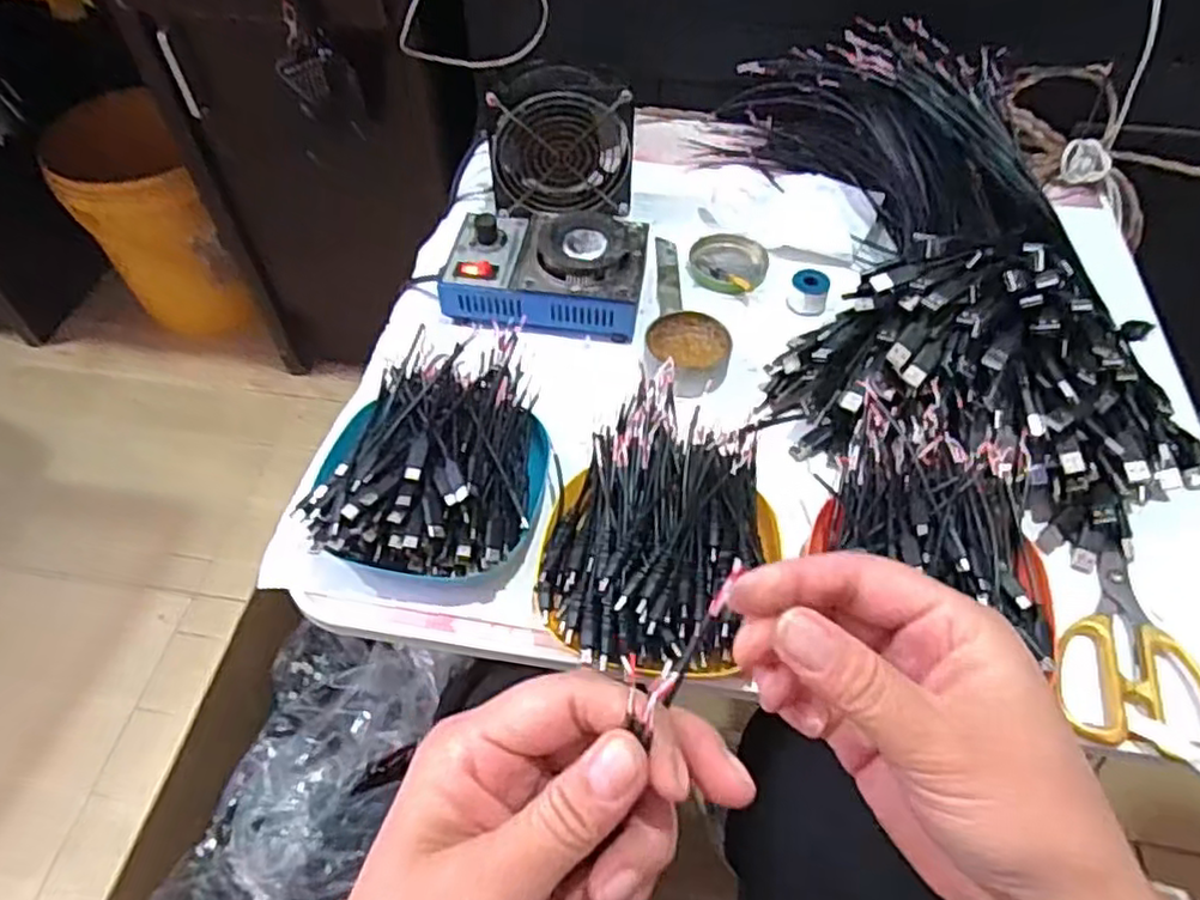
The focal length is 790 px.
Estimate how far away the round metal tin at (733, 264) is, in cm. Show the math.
Opposite edges: (687, 264), (768, 264)
True span: about 6.9 cm
Span in pixels = 768 - 687 = 81 px
Depth = focal length * true span / span in pixels = 790 * 6.9 / 81 = 67.3 cm
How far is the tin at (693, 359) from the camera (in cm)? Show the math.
Opposite edges: (645, 350), (732, 350)
True span: about 6.6 cm
Span in pixels = 732 - 645 = 87 px
Depth = focal length * true span / span in pixels = 790 * 6.6 / 87 = 59.9 cm
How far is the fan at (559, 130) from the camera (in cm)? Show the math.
Opposite edges: (559, 63), (559, 212)
True span: about 12.7 cm
Span in pixels = 212 - 63 = 149 px
Depth = focal length * true span / span in pixels = 790 * 12.7 / 149 = 67.3 cm
